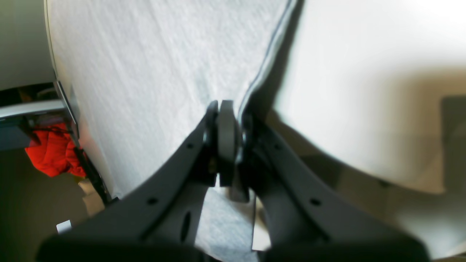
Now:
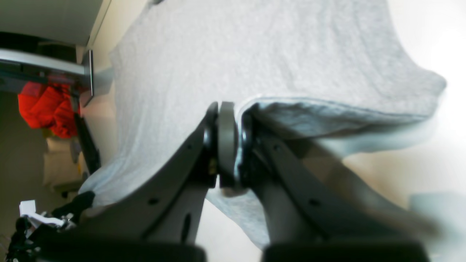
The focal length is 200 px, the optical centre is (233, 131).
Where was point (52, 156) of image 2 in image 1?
[89, 197]
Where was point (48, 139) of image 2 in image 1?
[80, 184]
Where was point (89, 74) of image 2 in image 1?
[66, 105]
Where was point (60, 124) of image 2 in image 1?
[75, 165]
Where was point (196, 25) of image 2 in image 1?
out of view
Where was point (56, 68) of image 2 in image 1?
[36, 111]
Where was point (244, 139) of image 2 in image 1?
moved
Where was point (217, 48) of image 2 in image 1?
out of view
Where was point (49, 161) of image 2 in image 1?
[89, 202]
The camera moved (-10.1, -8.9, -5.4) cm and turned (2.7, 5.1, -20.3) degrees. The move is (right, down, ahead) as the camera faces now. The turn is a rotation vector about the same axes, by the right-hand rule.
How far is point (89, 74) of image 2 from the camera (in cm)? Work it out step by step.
In image 1: (66, 105)
Lens distortion: small
Without the rotation = (66, 105) rotated by (-2.7, -5.1, 20.3) degrees = (56, 49)
Disparity in x = 56 - 89 = -33 px
Pixels from centre = 56 - 233 = -177 px
Depth = (focal length · move right - pixels from centre · move ahead) / disparity = (200 · (-10.1) - (-177) · (-5.4)) / (-33) = (-2020 - 955.8) / (-33) = -2975.8 / (-33) = 90.2 cm
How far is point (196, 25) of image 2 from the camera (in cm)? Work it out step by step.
In image 1: out of view, so can't triangulate
Depth ≈ 32.7 cm
